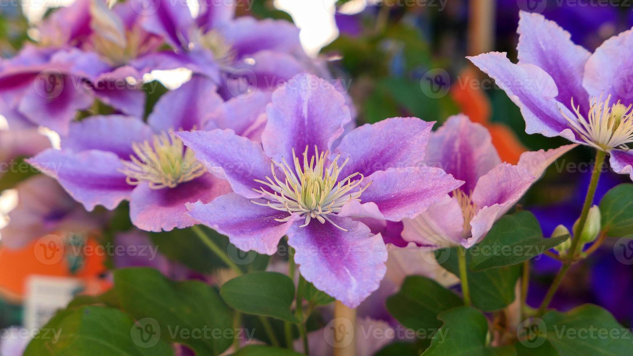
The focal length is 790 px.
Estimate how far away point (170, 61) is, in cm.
39.5
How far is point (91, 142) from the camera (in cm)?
38.7
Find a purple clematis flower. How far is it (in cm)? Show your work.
Pixel: (318, 186)
Endpoints: (178, 134), (455, 187)
Size in the image = √((455 − 178)² + (187 − 134)²) = 282 px
True size ≈ 11.7 cm
Distance from the camera = focal length × true size ÷ size in the image = 790 × 11.7 ÷ 282 = 32.8 cm
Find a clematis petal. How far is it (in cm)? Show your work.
Pixel: (403, 192)
Endpoints: (341, 211), (461, 181)
Size in the image = √((461 − 341)² + (211 − 181)²) = 124 px
True size ≈ 4.9 cm
Distance from the camera = focal length × true size ÷ size in the image = 790 × 4.9 ÷ 124 = 31.2 cm
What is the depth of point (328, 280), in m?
0.296
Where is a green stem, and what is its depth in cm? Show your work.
Pixel: (576, 232)
Endpoints: (539, 315), (605, 152)
Size in the image = √((605 − 539)² + (315 − 152)²) = 176 px
True size ≈ 7.4 cm
Distance from the camera = focal length × true size ÷ size in the image = 790 × 7.4 ÷ 176 = 33.2 cm
